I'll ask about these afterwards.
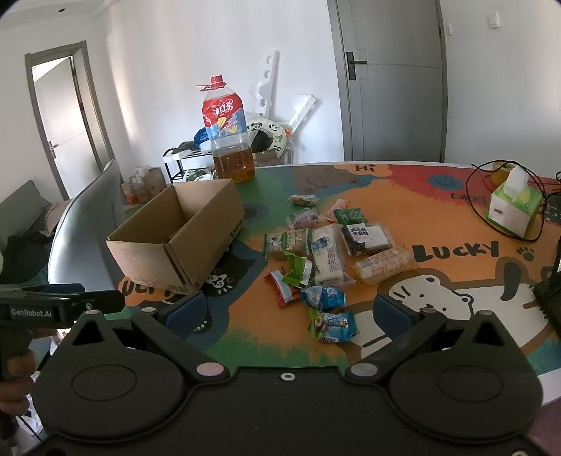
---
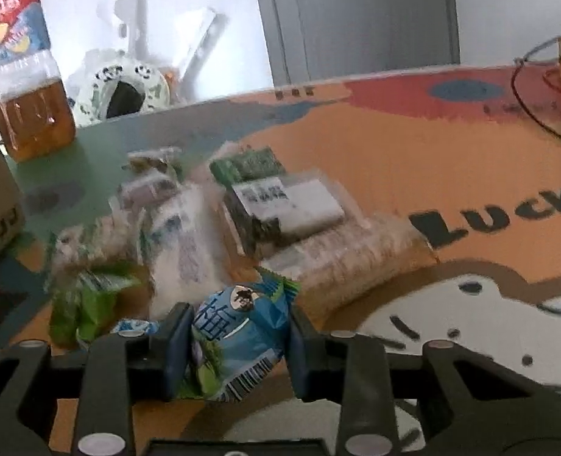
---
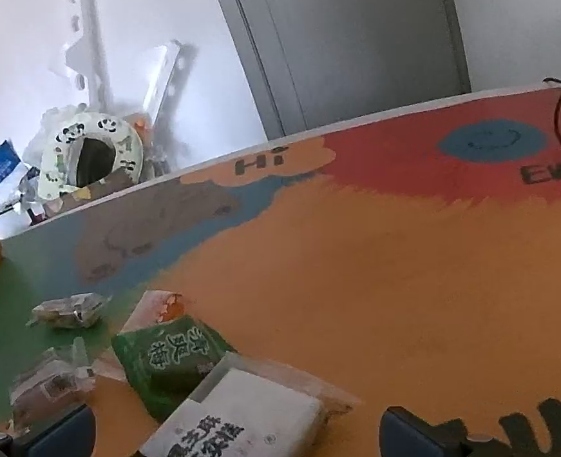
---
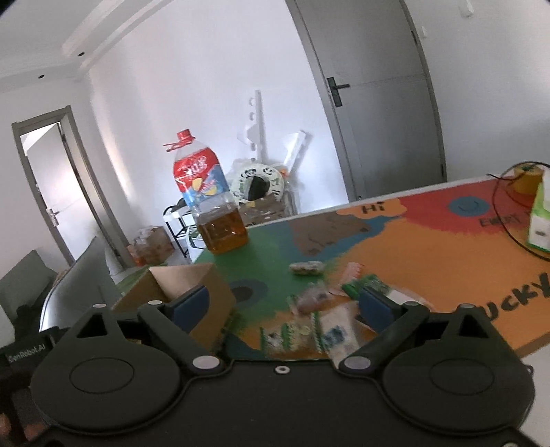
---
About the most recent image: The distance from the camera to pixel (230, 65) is 67.0 inches.
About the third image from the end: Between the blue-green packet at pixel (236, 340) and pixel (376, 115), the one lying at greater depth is pixel (376, 115).
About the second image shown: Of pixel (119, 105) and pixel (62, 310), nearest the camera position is pixel (62, 310).
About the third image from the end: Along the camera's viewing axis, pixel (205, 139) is 18.6 inches out.
